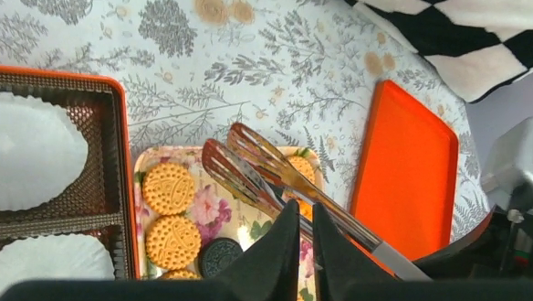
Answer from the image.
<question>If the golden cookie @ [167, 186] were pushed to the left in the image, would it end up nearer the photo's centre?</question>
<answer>No.</answer>
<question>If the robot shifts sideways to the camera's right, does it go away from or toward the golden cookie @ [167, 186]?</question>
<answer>Away from.</answer>
